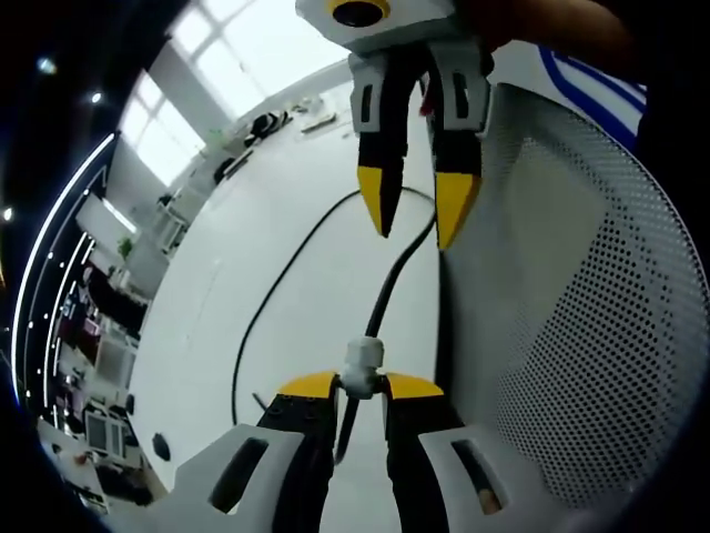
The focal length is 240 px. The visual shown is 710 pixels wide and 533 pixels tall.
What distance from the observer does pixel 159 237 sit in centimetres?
214.7

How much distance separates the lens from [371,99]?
11.2 centimetres

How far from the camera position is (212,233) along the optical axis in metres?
0.733

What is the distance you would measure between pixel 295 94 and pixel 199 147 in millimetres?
1633

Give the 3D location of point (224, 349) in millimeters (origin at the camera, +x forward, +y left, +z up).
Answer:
(394, 268, -161)

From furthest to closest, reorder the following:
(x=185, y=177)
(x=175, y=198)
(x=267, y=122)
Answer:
1. (x=185, y=177)
2. (x=175, y=198)
3. (x=267, y=122)

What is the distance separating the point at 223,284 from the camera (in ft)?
1.679

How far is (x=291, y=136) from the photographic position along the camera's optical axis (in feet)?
3.144

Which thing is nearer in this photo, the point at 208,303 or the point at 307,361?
the point at 307,361

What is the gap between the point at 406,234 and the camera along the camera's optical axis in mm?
355

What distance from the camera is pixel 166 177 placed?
2654mm

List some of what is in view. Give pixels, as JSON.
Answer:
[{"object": "white cable gland", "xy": [363, 360]}]

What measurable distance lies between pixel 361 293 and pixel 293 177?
0.487 m

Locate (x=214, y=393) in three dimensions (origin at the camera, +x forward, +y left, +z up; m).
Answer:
(0.345, 0.281, -0.244)

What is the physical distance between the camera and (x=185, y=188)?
94.65 inches

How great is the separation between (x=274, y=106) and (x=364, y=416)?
2.583 m

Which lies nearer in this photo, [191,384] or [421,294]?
[421,294]

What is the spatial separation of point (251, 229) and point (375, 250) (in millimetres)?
401
